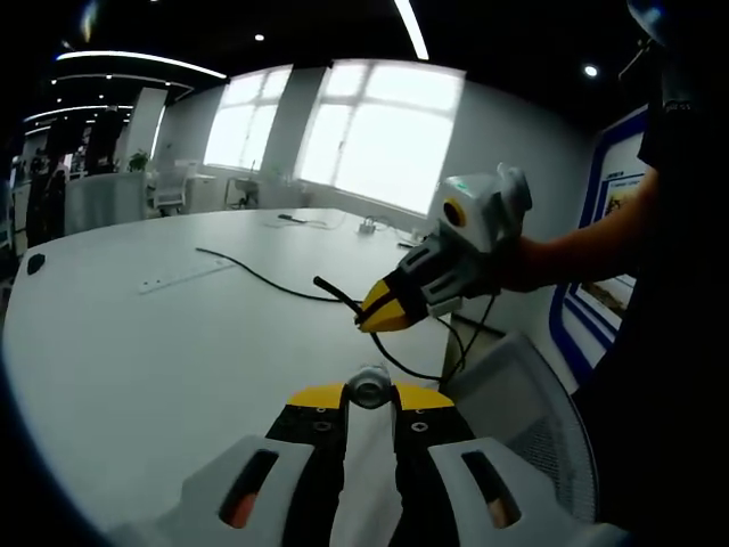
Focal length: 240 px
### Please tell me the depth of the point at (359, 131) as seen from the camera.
About 248.1 cm

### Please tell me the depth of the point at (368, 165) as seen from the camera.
About 254.6 cm

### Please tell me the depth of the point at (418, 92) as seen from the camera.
About 208.9 cm

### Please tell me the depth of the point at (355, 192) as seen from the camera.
About 268.5 cm

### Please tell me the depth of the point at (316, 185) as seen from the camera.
About 281.7 cm

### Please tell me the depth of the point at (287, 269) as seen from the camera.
About 67.6 cm

